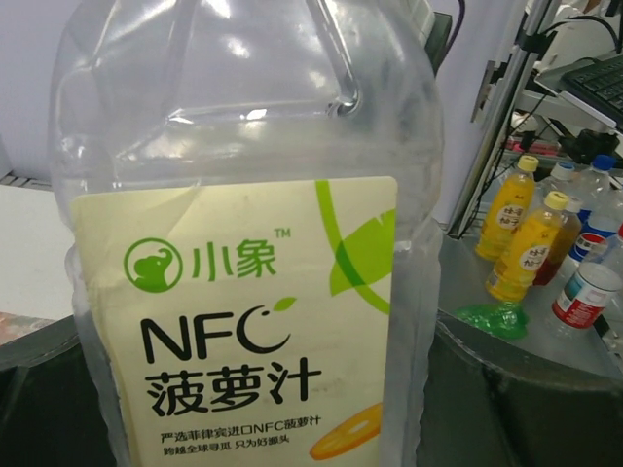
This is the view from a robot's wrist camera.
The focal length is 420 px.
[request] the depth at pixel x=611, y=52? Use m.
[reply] Its depth is about 0.700m.
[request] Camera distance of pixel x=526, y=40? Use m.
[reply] Looks like 0.696m.
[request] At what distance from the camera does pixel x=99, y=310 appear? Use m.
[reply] About 0.064m.
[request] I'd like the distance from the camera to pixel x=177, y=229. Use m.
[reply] Depth: 0.061m.
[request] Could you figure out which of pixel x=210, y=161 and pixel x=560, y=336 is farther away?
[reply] Pixel x=560, y=336 is the farther one.
